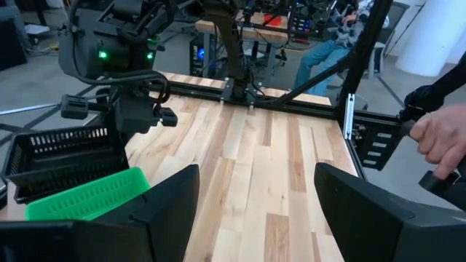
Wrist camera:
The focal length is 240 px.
does the green basket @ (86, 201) fall within 600 mm of gripper tips
Return JSON.
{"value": true}
